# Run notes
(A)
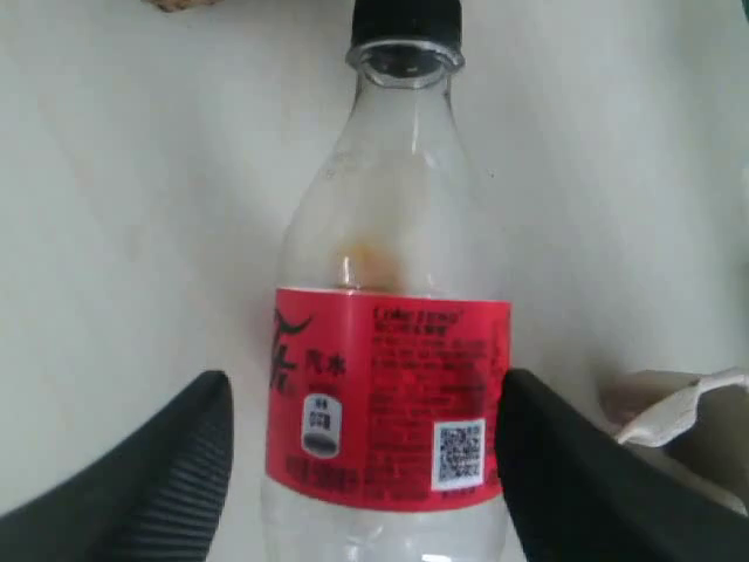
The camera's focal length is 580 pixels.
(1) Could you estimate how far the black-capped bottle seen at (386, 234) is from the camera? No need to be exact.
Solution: The black-capped bottle seen at (386, 234) sits about 14 cm away.
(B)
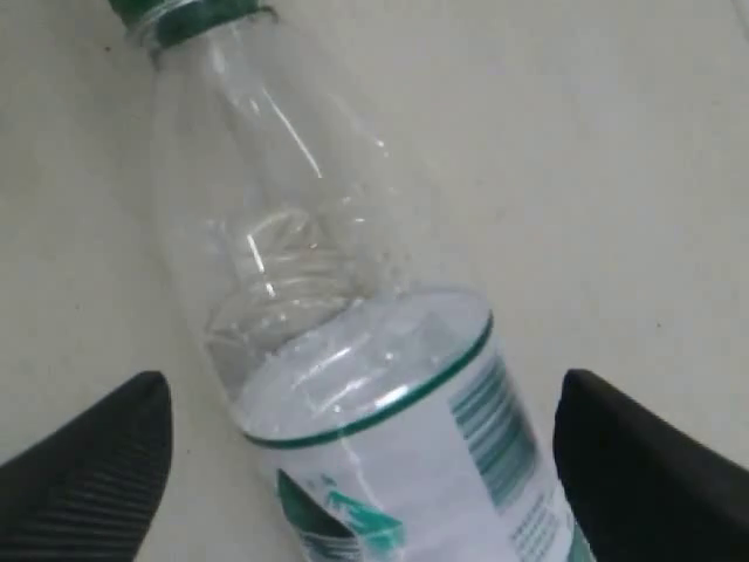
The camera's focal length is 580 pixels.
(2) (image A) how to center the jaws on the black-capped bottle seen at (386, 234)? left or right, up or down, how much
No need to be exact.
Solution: You'd go 0 cm right and 3 cm up.
